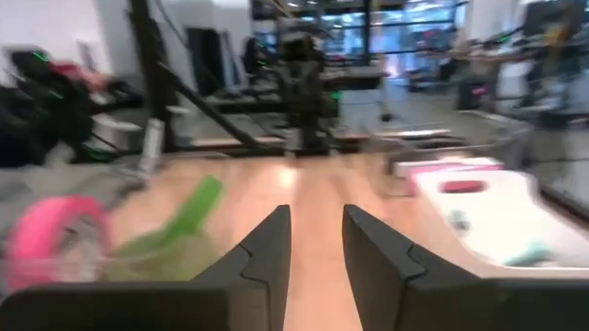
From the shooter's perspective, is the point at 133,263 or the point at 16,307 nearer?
the point at 16,307

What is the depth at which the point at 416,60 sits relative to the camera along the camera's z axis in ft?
15.23

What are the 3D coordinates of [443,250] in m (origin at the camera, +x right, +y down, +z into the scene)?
(0.156, 0.090, 0.326)

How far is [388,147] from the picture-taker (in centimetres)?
74.2

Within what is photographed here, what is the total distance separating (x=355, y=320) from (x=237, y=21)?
4511 millimetres

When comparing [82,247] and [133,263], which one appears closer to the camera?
[133,263]

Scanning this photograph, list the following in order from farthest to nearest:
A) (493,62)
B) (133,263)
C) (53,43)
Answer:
(493,62) → (53,43) → (133,263)

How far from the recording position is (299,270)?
364 mm

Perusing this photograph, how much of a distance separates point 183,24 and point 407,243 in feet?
15.33

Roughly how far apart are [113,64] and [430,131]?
3.73m

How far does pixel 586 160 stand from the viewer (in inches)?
107.68

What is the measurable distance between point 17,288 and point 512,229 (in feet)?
1.79

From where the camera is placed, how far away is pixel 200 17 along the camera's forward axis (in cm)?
408.0

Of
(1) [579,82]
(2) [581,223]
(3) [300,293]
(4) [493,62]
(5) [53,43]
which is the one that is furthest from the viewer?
(4) [493,62]

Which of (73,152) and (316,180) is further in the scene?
(73,152)

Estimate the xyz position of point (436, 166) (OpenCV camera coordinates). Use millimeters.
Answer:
(255, 2, 558)

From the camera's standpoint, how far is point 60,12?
10.487 ft

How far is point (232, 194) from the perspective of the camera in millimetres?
570

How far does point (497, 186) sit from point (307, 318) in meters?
0.30

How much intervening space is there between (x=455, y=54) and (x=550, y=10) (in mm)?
1105

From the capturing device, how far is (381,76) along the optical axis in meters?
1.23

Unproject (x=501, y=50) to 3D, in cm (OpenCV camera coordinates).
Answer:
(276.5, -153.9, 413.7)

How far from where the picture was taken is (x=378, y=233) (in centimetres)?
8.1
